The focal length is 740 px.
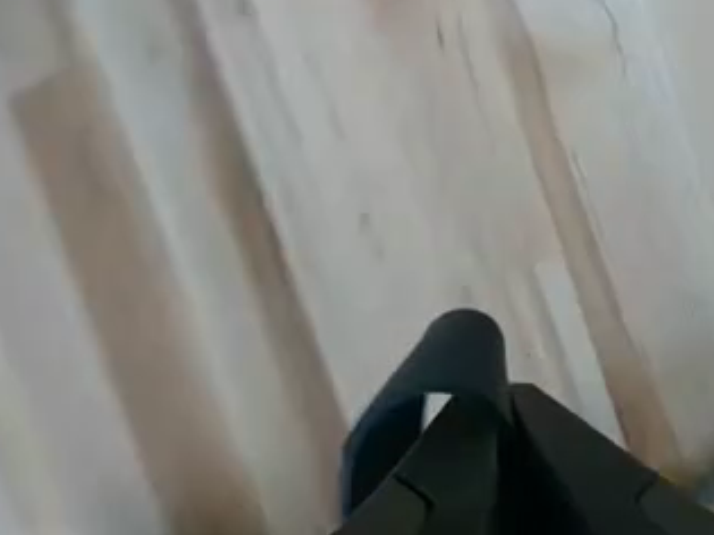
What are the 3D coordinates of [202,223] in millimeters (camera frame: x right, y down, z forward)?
(-51, -15, 254)

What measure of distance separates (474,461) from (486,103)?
15.4cm

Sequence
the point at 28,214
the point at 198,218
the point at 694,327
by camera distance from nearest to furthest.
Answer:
the point at 694,327 < the point at 198,218 < the point at 28,214

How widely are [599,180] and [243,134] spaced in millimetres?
114

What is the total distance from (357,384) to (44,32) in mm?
163

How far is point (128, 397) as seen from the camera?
27.5cm

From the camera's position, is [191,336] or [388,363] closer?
[388,363]

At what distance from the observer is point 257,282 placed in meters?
0.249

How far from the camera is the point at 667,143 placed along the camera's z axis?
19.6cm

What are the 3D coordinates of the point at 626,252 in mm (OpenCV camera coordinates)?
(77, -4, 203)

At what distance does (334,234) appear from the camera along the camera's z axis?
0.236m

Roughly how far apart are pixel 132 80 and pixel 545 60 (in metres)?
0.138

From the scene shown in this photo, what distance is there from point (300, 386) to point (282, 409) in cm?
1.1

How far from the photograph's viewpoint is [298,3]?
23.1 centimetres

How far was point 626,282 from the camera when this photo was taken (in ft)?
0.669

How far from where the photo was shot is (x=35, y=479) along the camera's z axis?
297 mm

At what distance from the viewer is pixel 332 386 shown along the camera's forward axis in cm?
24.3

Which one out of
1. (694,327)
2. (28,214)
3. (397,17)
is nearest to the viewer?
(694,327)

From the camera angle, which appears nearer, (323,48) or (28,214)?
(323,48)

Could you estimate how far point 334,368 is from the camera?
0.242m

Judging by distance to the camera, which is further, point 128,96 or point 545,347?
point 128,96

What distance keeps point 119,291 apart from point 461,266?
0.126 m

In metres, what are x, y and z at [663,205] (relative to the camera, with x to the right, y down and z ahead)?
(0.085, -0.017, 0.198)
